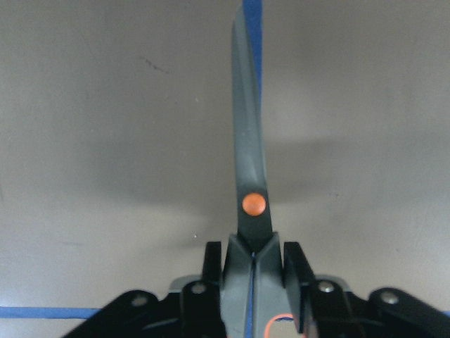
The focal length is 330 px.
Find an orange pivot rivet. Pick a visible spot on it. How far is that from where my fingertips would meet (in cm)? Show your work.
Where the fingertips would meet: at (252, 286), depth ~ 16.0 cm
Orange pivot rivet: at (253, 203), depth ~ 14.1 cm
Ahead = object depth - fingertip depth = 14.1 - 16.0 = -1.9 cm
Right of the fingertips ~ -0.1 cm
Down from the fingertips ~ -4.3 cm
Distance = sqrt(ahead**2 + right**2 + down**2) = sqrt((-1.9)**2 + (-0.1)**2 + (-4.3)**2) = 4.7 cm
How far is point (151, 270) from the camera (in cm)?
21.6
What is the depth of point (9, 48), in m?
0.173
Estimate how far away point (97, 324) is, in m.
0.096
